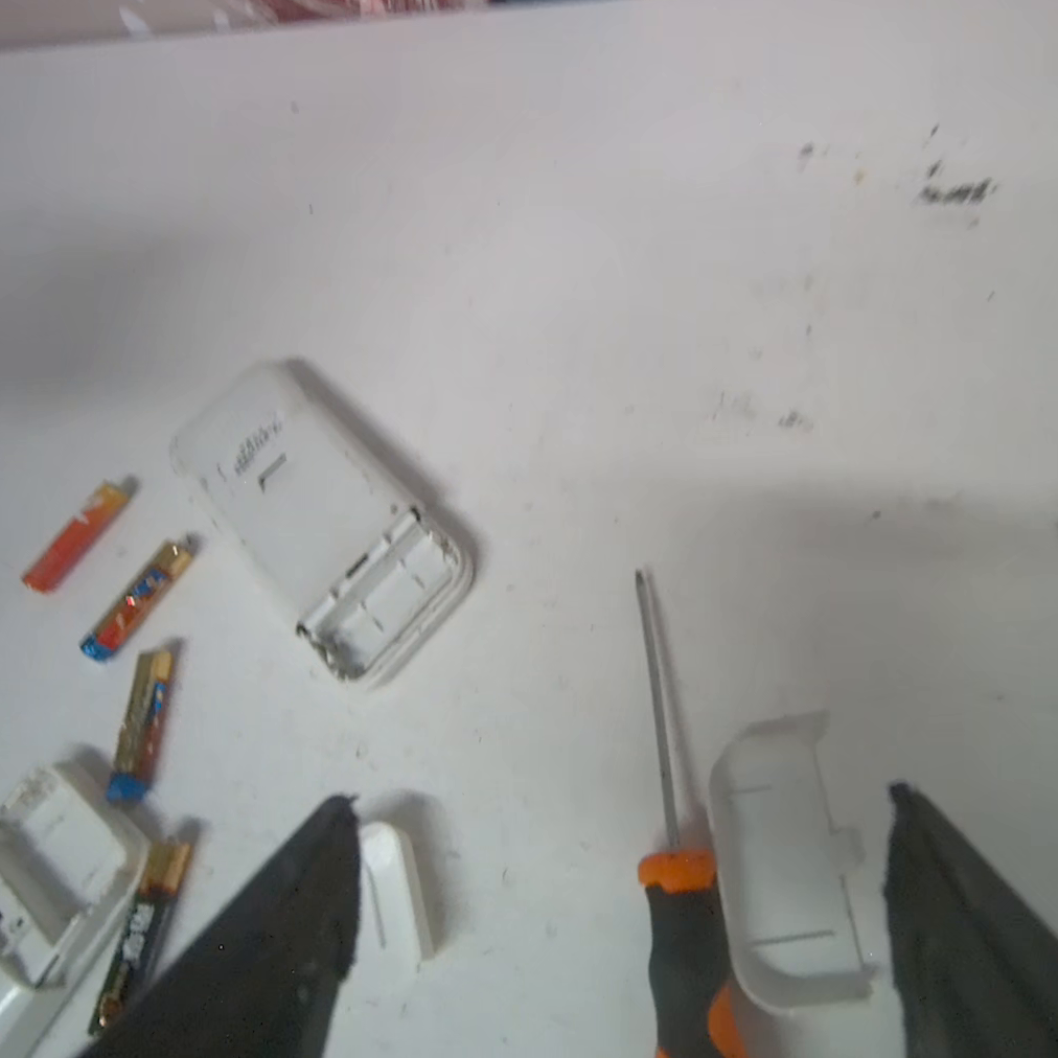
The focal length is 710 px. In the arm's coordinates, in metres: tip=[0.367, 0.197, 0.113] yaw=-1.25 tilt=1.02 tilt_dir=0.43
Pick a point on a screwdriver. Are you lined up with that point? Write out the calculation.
Screwdriver: at (688, 929)
Where the gripper would land if it went straight down: (687, 851)
Offset right in the image ≈ -0.001 m
Offset up in the image ≈ -0.015 m
Image right, in the arm's axes = (cos(yaw), sin(yaw)) = (cos(-1.25), sin(-1.25)) = (0.315, -0.949)
Image up, in the arm's axes = (-sin(yaw), cos(yaw)) = (0.949, 0.315)
Move = offset right × image right + offset up × image up = -0.001 × (0.315, -0.949) + (-0.015) × (0.949, 0.315) = (-0.015, -0.004) m
Target = tip + move = (0.367, 0.197) + (-0.015, -0.004) = (0.352, 0.193) m
Length of the move = √((-0.015)² + (-0.004)²) = 0.016 m
Lined up (within 0.02 m)? 0.016 < 0.02, so yes
